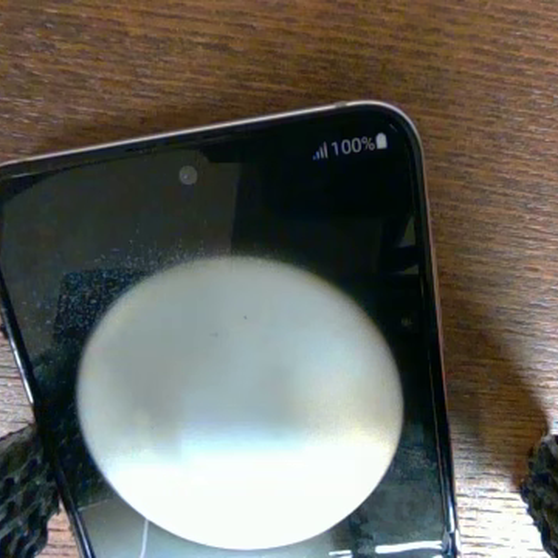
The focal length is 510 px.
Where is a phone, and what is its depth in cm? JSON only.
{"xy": [290, 186], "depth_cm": 8.3}
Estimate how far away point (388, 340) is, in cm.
9.0
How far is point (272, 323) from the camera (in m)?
0.088
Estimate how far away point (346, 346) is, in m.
0.089
